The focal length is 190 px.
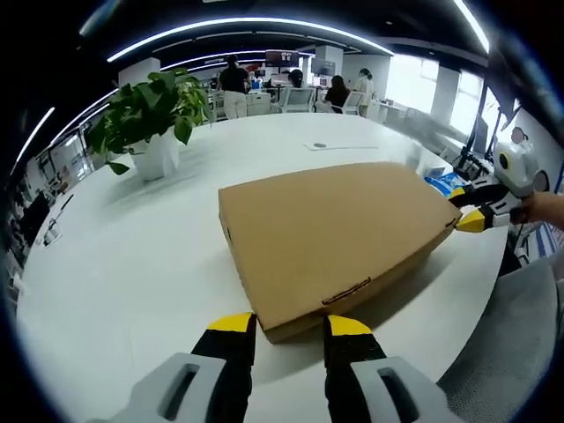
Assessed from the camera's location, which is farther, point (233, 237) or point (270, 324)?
point (233, 237)

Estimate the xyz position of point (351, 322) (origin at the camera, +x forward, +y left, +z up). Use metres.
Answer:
(0.093, -0.034, -0.053)

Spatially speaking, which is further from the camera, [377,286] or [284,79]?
[284,79]

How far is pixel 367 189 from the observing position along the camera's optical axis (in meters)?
0.194

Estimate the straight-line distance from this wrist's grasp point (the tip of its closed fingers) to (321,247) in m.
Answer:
0.047

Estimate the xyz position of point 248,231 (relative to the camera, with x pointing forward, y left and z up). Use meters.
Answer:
(0.147, 0.034, -0.001)

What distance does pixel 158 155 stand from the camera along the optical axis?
0.355 metres

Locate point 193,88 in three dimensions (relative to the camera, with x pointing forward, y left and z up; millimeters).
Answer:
(348, 269, 393)

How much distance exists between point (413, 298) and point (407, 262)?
103mm

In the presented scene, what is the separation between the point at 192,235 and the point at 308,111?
9.132 ft

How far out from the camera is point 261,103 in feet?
7.780

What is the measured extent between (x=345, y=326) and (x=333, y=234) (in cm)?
7.5

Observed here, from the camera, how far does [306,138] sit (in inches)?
22.89

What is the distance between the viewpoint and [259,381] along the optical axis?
0.450 ft

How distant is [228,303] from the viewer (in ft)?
0.644

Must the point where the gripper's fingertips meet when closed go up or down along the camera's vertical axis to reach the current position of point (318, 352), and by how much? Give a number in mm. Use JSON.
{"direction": "down", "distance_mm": 76}

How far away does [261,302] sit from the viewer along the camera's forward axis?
0.108m

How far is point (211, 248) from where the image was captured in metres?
0.252

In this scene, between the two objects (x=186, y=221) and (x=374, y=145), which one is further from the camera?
(x=374, y=145)

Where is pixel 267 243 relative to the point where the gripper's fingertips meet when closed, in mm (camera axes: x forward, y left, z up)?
(15, 15, 40)

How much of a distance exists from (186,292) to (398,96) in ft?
17.748

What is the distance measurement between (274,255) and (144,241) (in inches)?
10.71

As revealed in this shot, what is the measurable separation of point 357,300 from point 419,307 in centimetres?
14.1

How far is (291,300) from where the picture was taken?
0.108 metres

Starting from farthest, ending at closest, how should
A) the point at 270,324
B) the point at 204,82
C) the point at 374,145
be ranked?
the point at 204,82, the point at 374,145, the point at 270,324

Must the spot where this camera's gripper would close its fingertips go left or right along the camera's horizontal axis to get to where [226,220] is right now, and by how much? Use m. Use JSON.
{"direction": "left", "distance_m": 0.055}

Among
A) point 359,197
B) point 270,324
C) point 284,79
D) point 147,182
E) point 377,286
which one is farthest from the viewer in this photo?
point 284,79
